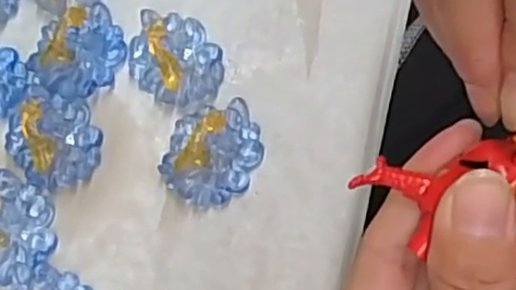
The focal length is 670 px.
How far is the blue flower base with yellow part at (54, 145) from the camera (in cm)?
22.7
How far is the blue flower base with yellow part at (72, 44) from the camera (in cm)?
23.4
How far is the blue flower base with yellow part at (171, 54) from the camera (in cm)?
23.5
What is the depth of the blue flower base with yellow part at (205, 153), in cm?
22.7
